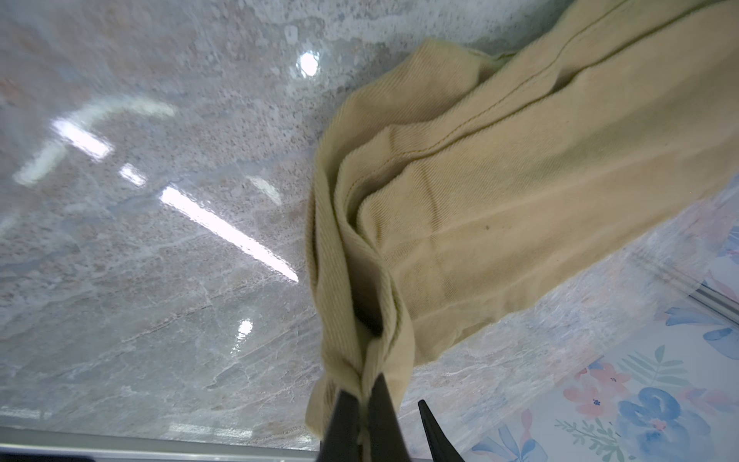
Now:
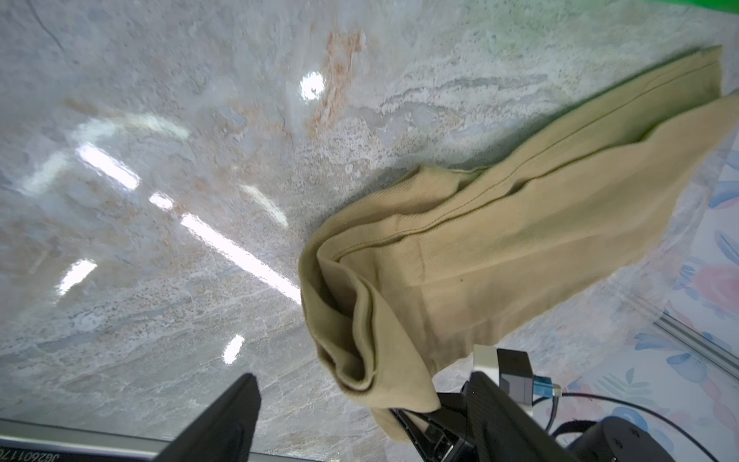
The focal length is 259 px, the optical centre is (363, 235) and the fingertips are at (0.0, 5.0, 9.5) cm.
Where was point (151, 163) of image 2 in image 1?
out of view
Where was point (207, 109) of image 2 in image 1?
out of view
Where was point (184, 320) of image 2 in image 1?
[78, 279]
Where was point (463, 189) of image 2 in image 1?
[488, 81]
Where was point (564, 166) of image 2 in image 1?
[631, 44]
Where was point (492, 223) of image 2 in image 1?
[528, 140]
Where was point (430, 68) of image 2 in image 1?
out of view
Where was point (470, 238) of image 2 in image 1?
[498, 165]
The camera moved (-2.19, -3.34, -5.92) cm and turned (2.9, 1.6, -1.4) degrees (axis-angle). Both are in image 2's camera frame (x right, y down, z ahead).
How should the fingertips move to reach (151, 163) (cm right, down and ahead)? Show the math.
Match in image 1: out of view, so can't triangulate
Depth ≈ 13.4 cm
Right of the camera ≈ -11.0 cm
Down from the camera ≈ -3.5 cm
From the fingertips = (right, down, depth) − fingertips = (-11.0, -3.5, 13.4) − (0.0, 5.0, 9.5) = (-11.0, -8.5, 3.9) cm
Would the fingertips close on that exact spot? no
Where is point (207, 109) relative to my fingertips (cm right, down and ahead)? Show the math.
Match in image 1: out of view, so can't triangulate
Depth ≈ 13.1 cm
Right of the camera ≈ -7.9 cm
Down from the camera ≈ -6.0 cm
From the fingertips = (right, down, depth) − fingertips = (-7.9, -6.0, 13.1) − (0.0, 5.0, 9.5) = (-7.9, -11.0, 3.6) cm
Would the fingertips close on that exact spot? no
